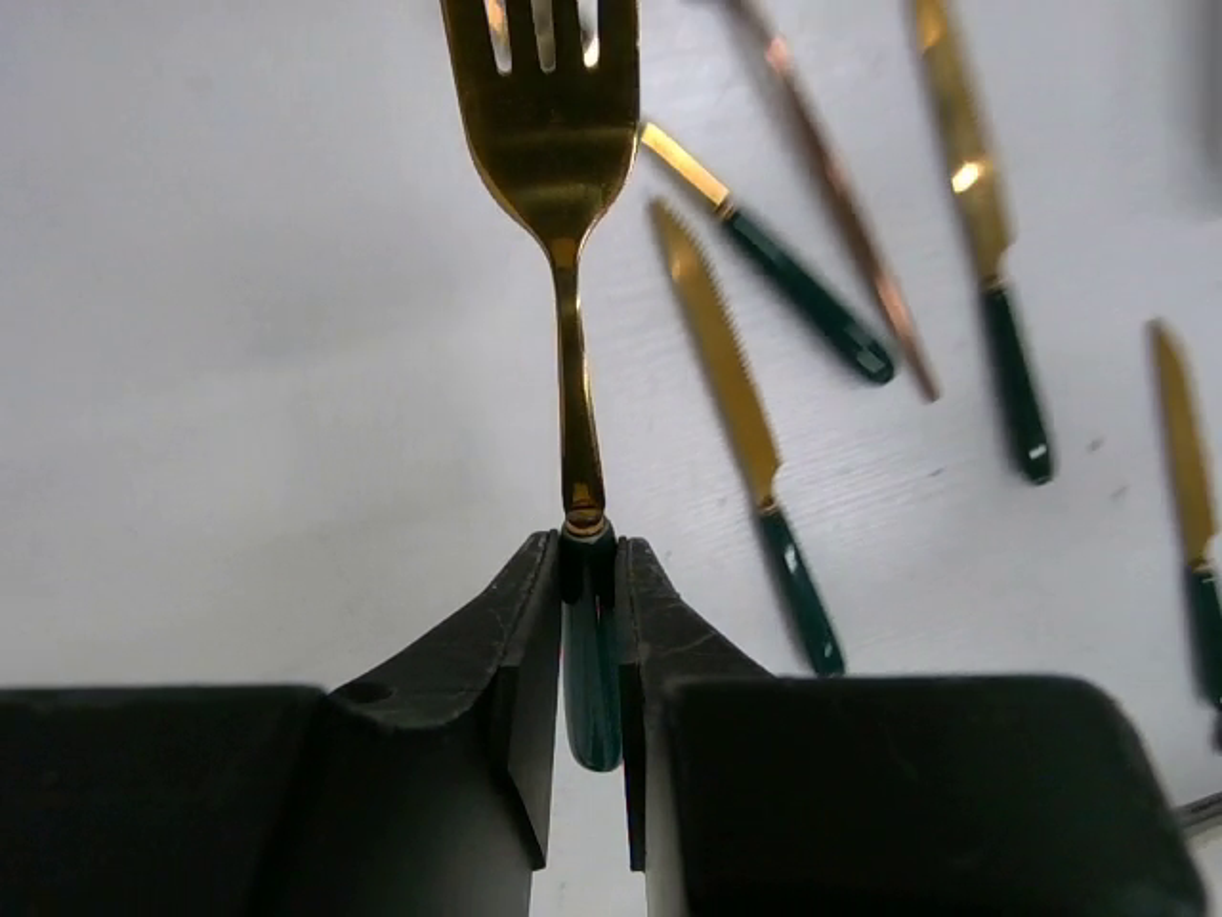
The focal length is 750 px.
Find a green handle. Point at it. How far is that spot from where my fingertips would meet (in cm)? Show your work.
Where the fingertips would meet: pixel (587, 550), depth ≈ 14.9 cm
Green handle: pixel (791, 277), depth ≈ 25.1 cm
Forward = object depth - fingertip depth = 25.1 - 14.9 = 10.2 cm
Right of the fingertips ≈ 6.5 cm
Down from the fingertips ≈ -8.0 cm
Straight-line distance = sqrt(forward^2 + right^2 + down^2) = sqrt(10.2^2 + 6.5^2 + (-8.0)^2) = 14.5 cm
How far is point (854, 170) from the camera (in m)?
0.25
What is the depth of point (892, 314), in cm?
26.7
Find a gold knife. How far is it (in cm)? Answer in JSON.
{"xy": [1186, 447], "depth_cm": 30.7}
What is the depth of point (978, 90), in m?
0.25
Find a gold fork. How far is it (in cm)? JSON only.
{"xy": [548, 132], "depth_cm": 11.2}
